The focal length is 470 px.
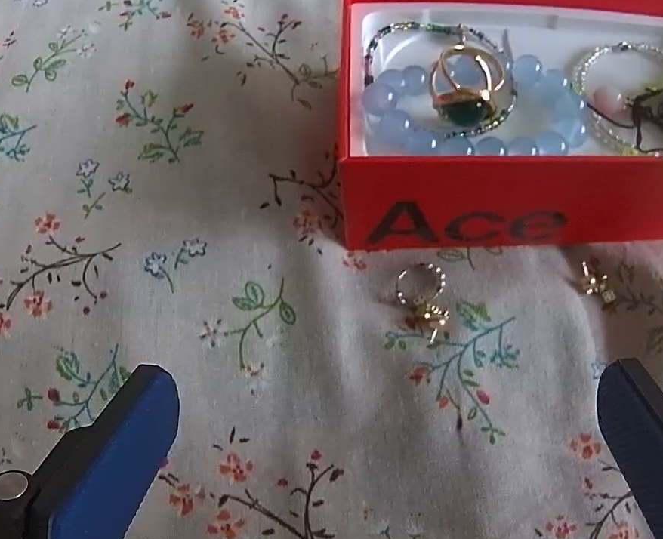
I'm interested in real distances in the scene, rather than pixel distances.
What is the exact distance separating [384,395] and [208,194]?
0.328 ft

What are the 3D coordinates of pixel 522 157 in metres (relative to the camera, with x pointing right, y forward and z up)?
(0.056, 0.155, 0.033)

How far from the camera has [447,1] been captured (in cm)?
20.3

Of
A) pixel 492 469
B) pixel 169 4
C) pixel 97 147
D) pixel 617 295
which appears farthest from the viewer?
pixel 169 4

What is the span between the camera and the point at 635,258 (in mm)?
195

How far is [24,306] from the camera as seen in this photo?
7.35 inches

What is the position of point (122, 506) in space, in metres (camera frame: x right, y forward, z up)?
(-0.040, 0.093, -0.045)

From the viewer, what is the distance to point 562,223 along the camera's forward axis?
0.188m

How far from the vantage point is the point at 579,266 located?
20.3 cm

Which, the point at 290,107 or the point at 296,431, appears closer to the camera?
the point at 296,431

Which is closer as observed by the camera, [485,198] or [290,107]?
[485,198]

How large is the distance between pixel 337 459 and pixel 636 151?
0.148m

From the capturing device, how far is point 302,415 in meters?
0.180

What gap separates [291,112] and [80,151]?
0.307ft

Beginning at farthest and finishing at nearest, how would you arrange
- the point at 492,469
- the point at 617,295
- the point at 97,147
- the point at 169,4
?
the point at 169,4
the point at 97,147
the point at 617,295
the point at 492,469

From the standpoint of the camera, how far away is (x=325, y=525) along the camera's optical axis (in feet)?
0.529

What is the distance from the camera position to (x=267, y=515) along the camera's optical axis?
0.163m

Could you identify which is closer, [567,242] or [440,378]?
[440,378]

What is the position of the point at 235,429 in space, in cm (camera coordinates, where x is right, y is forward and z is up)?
(-3.2, 17.6, -5.3)

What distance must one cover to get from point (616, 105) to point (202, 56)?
0.181 metres

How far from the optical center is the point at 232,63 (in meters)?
0.237

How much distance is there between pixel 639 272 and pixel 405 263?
92 mm

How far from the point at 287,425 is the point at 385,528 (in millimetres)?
46
